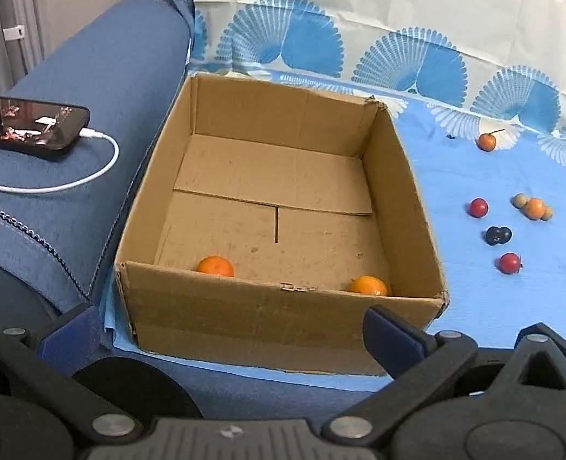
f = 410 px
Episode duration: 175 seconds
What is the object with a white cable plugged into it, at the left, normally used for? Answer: It looks like a phone, which is normally used for making calls, sending messages and using apps.
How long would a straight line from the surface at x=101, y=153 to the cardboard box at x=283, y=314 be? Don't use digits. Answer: twenty-three centimetres
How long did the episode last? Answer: 175 seconds
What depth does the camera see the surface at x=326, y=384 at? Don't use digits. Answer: thirty-nine centimetres
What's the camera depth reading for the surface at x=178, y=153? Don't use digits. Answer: fifty-one centimetres
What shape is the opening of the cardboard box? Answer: The opening of the box is roughly rectangular.
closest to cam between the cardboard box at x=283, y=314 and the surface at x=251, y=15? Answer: the cardboard box at x=283, y=314
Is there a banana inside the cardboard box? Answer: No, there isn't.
